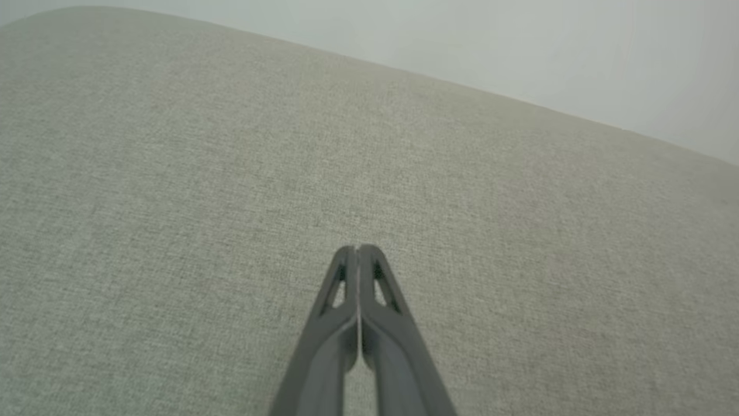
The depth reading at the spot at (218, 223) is 18.3 centimetres.
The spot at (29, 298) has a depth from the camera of 14.2 centimetres.
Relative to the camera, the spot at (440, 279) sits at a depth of 18.9 centimetres.
